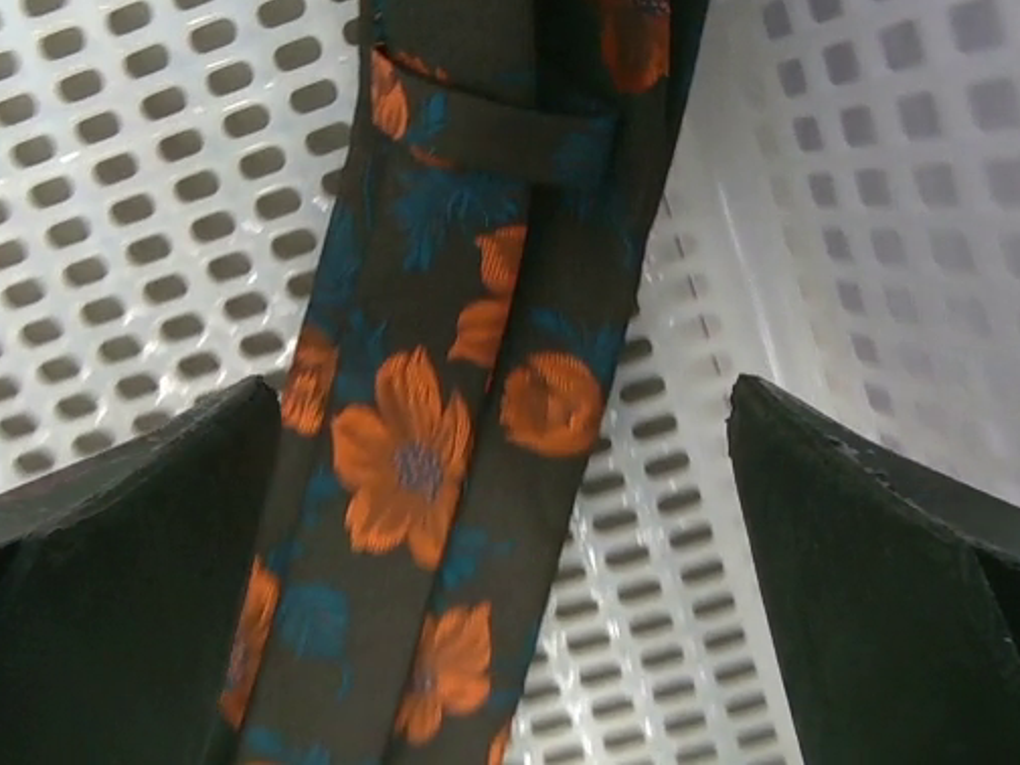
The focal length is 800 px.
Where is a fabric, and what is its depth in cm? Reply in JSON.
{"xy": [504, 122], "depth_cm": 14.3}
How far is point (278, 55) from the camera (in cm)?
16.9
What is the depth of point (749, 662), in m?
0.19
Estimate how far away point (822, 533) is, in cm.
10.4
